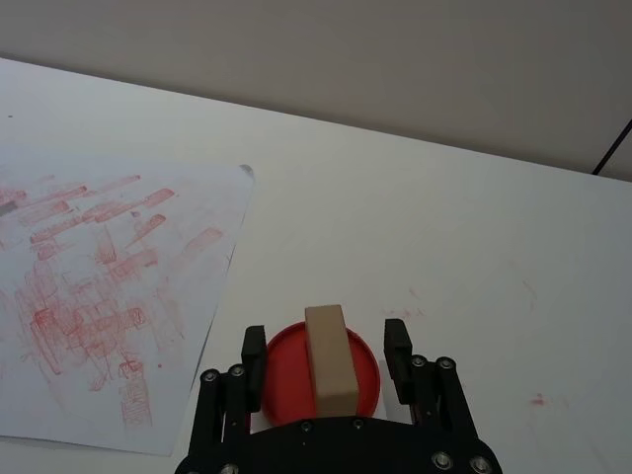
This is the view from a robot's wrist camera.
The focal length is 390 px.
Q1. Looking at this photo, what's the depth of pixel (x=503, y=291)?
1) 25 cm 2) 107 cm 3) 12 cm 4) 52 cm
A1. 1

Q2. which is deeper pixel (x=413, y=181) or pixel (x=177, y=432)
1) pixel (x=413, y=181) 2) pixel (x=177, y=432)
A2. 1

Q3. What's the depth to pixel (x=45, y=211)?
1) 27 cm 2) 52 cm
A3. 1

Q4. Between pixel (x=316, y=101) and pixel (x=525, y=356), which is at greater depth?
1) pixel (x=525, y=356) 2) pixel (x=316, y=101)
A4. 2

Q5. Pixel (x=146, y=265) is how far from the camera?
1) 25 cm 2) 5 cm 3) 15 cm 4) 9 cm
A5. 1

Q6. How long would a straight line from pixel (x=413, y=181) to pixel (x=177, y=432) be?
1) 11 cm 2) 24 cm 3) 2 cm 4) 5 cm
A6. 2

